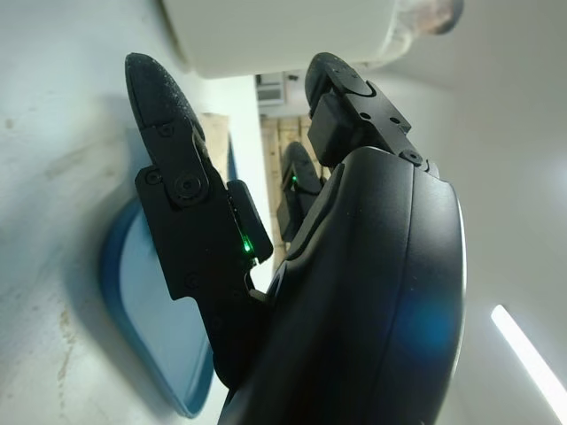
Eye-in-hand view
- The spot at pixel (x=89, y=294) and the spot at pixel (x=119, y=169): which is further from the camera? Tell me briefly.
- The spot at pixel (x=119, y=169) sits farther back.
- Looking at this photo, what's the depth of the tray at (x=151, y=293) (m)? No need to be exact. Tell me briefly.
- Looks like 0.16 m.
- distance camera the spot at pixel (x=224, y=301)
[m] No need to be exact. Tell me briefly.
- The spot at pixel (x=224, y=301) sits about 0.07 m away.
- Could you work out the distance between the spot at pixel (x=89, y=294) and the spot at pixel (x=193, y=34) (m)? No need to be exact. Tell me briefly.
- The distance is about 0.19 m.
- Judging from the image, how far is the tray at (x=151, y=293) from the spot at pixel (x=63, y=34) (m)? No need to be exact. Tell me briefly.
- The distance is about 0.14 m.
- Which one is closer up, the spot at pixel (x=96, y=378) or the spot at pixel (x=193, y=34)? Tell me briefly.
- The nearer one is the spot at pixel (x=96, y=378).
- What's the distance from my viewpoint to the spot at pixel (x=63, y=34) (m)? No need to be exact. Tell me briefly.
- Its depth is about 0.12 m.
